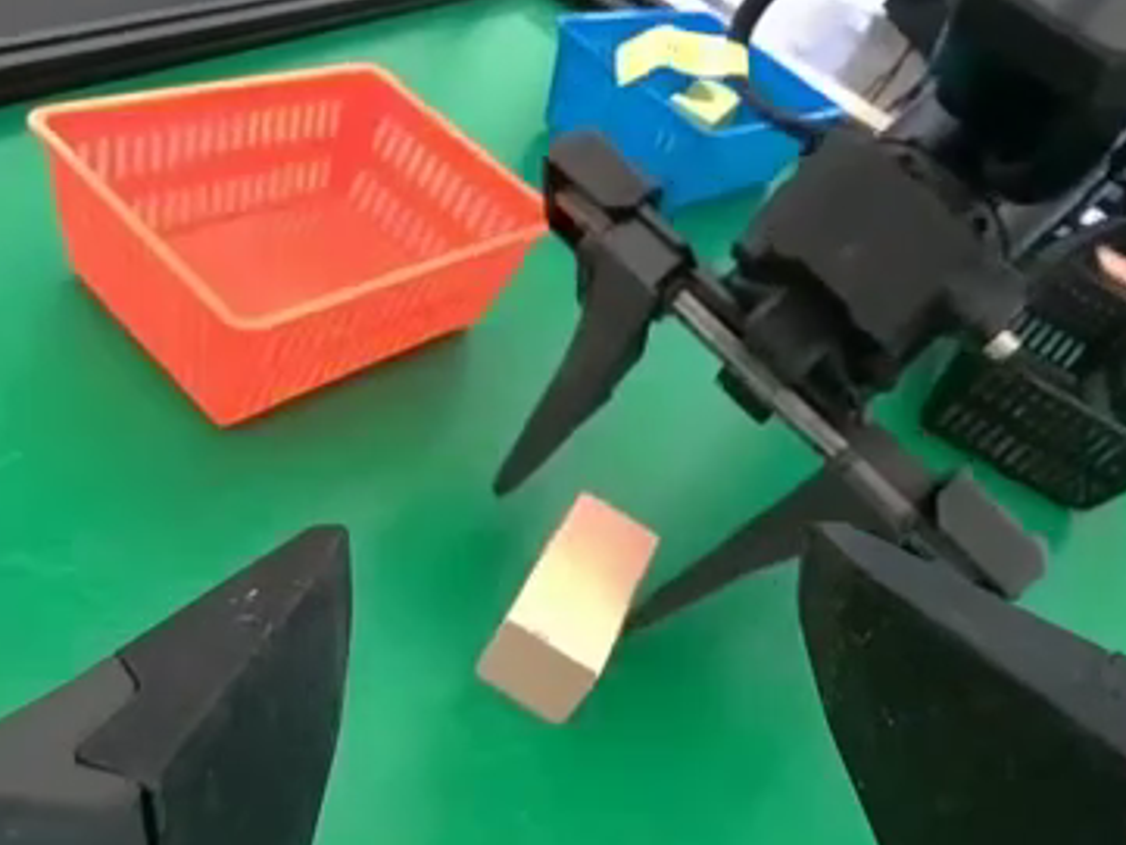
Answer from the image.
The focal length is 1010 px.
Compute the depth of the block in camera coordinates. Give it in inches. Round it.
The depth is 12 inches.
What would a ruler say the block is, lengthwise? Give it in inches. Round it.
close to 3 inches
